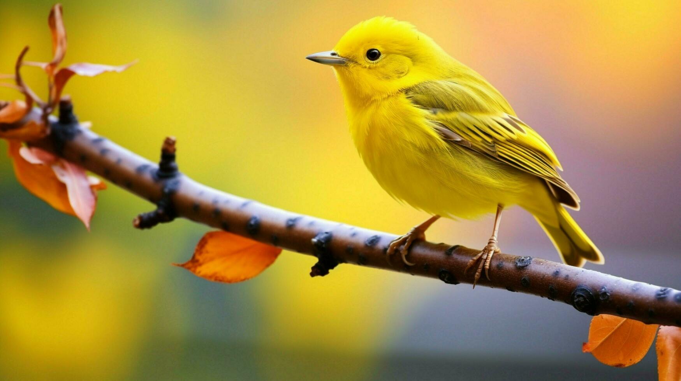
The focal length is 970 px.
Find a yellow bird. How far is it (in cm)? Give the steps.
Position in the image: (447, 139)
Opposite edges: (339, 41), (602, 262)
Size in pixels = √((602 − 339)² + (262 − 41)²) = 344 px
Actual size ≈ 11.6 cm
Depth = focal length × actual size / size in pixels = 970 × 11.6 / 344 = 32.7 cm
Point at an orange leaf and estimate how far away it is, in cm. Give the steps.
Position in the image: (229, 258)
Opposite edges: (173, 263), (278, 255)
Size in pixels = √((278 − 173)² + (263 − 255)²) = 105 px
Actual size ≈ 3.2 cm
Depth = focal length × actual size / size in pixels = 970 × 3.2 / 105 = 29.6 cm
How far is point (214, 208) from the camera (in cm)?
30.0
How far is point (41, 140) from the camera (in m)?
0.305
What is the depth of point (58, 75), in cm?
28.9
